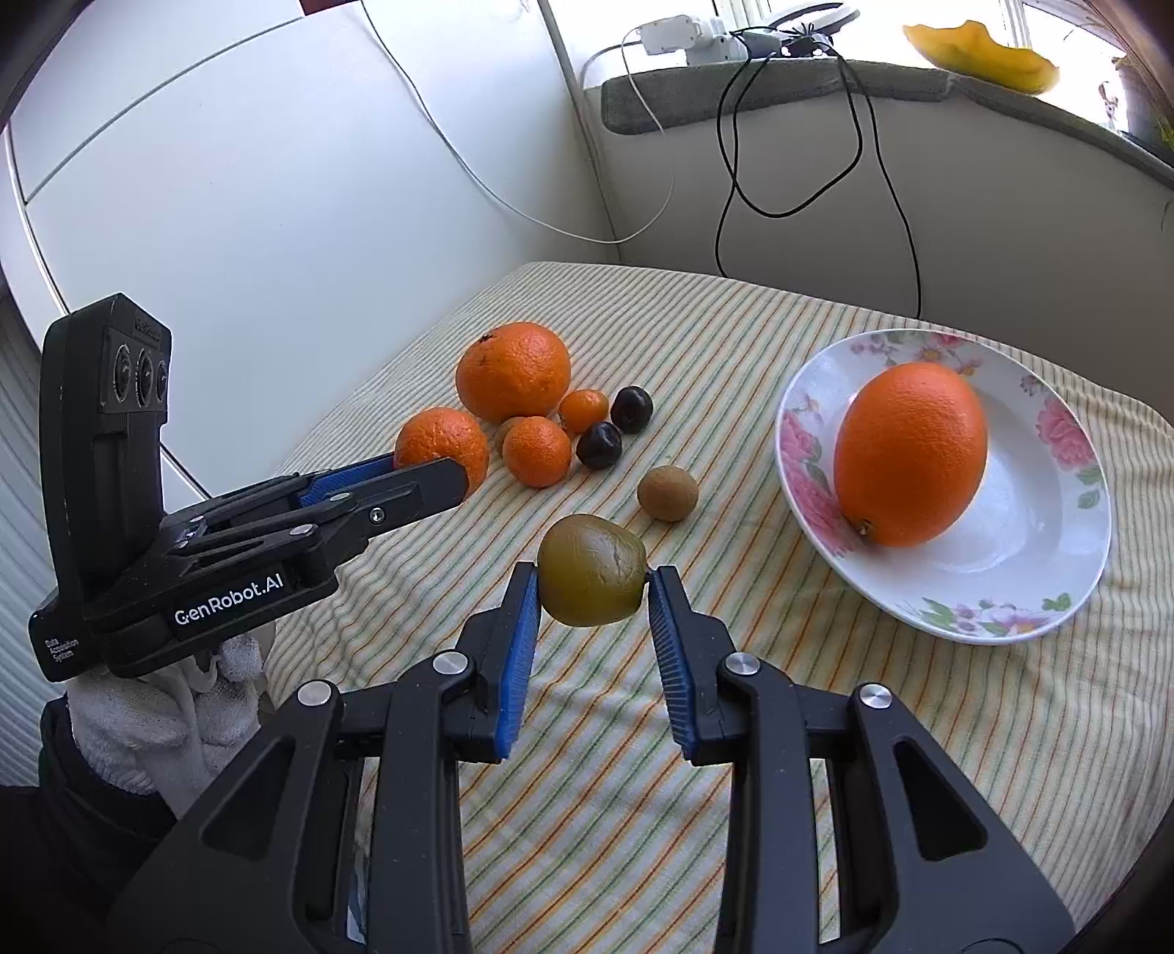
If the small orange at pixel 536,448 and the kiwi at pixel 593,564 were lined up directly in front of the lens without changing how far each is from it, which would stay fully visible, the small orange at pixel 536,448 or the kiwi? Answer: The kiwi.
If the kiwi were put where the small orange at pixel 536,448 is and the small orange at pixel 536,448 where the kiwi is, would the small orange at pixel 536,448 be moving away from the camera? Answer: No.
